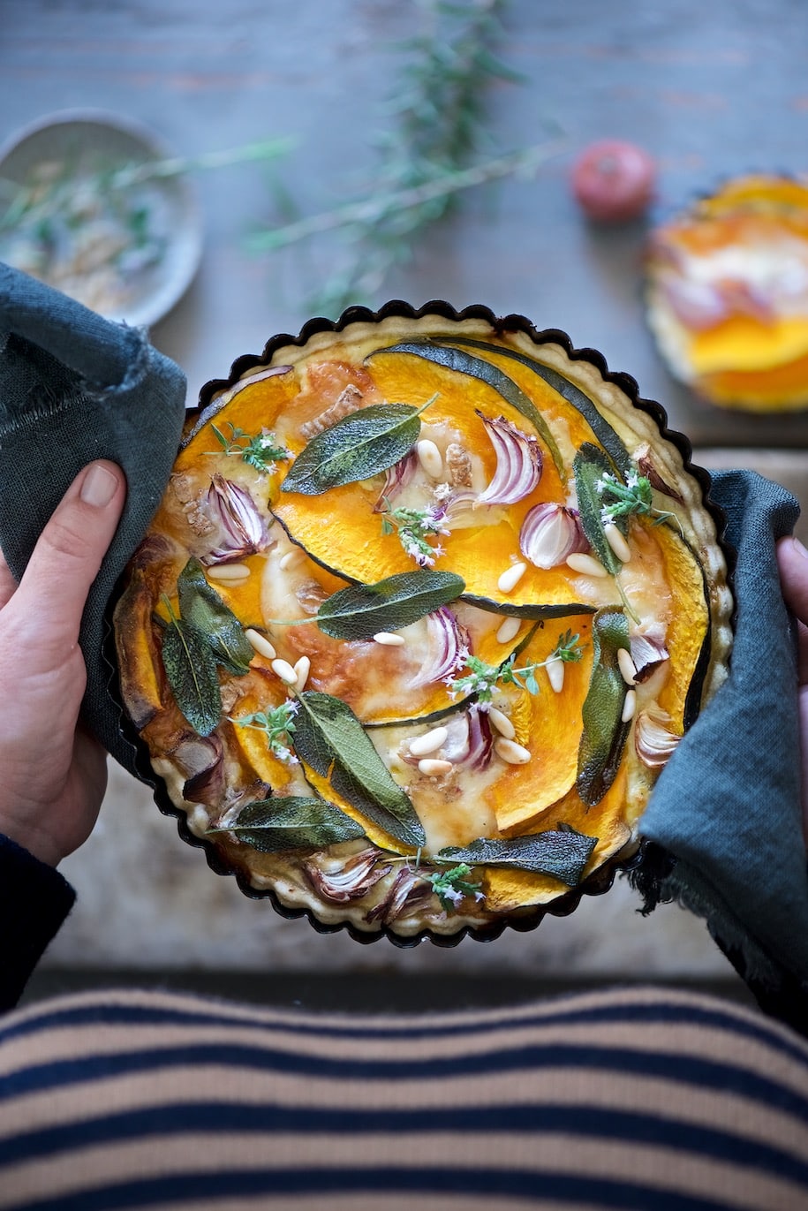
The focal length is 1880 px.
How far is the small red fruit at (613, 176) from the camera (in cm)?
88.8
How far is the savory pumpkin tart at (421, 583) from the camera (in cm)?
70.7
